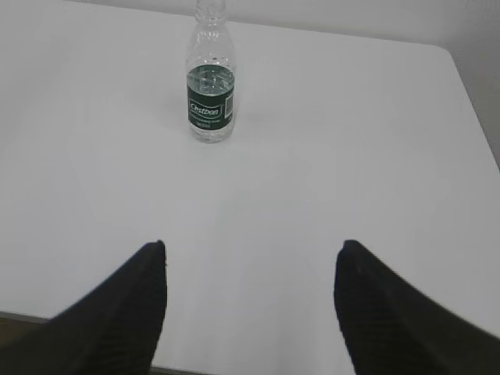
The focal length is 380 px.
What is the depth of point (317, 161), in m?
0.485
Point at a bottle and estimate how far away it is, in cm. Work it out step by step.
Location: (211, 58)
Edge pixels: (187, 71), (235, 71)
Size in pixels = 235 - 187 = 48 px
Real size ~ 5.5 cm
Depth = focal length * real size / size in pixels = 380 * 5.5 / 48 = 43.5 cm
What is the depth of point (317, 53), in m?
0.648
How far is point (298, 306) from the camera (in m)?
0.361
